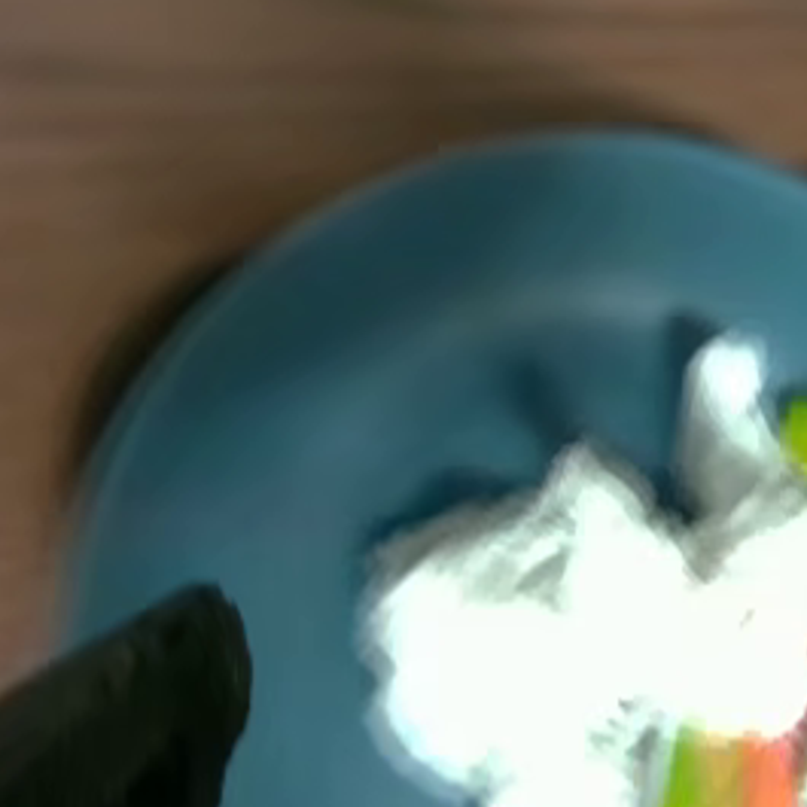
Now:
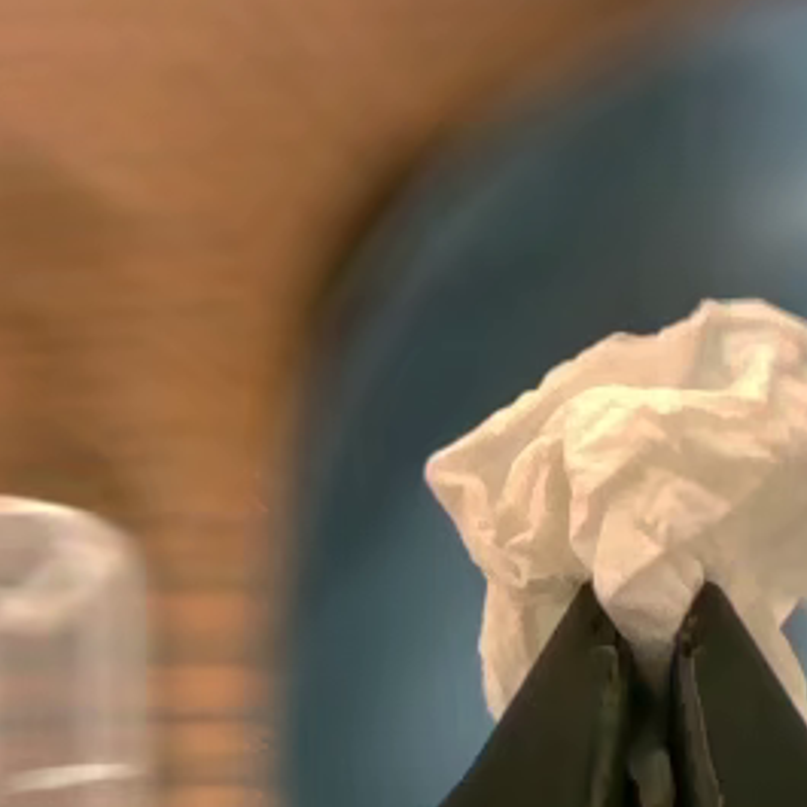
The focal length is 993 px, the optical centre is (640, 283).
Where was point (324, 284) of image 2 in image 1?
[95, 419]
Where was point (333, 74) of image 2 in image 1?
[94, 247]
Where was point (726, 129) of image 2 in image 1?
[411, 272]
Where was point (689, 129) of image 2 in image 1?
[382, 275]
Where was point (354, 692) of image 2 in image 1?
hidden
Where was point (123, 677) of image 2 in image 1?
out of view
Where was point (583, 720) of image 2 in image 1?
on the gripper
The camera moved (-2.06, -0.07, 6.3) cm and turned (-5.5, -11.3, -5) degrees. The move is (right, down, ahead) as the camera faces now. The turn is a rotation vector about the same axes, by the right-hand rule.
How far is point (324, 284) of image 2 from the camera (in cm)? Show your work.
Same point in image 1: (95, 419)
Lens distortion: small
Without the rotation = (95, 419) rotated by (5.5, 11.3, 5) degrees = (325, 280)
Parallax in y = 280 − 284 = -4 px, too small to triangulate
Depth by eye ≈ 18.6 cm
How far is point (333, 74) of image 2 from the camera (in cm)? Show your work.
Same point in image 1: (94, 247)
Lens distortion: small
Without the rotation = (94, 247) rotated by (5.5, 11.3, 5) degrees = (331, 122)
Parallax in y = 122 − 74 = 48 px
Pixels from centre = 122 − 283 = -161 px
Depth = (focal length × move down − pixels from centre × move ahead) / parallax = (993 × (-0.07) − (-161) × 6.3) / 48 = (-69.51 − (-1014.3)) / 48 = 944.79 / 48 = 19.7 cm
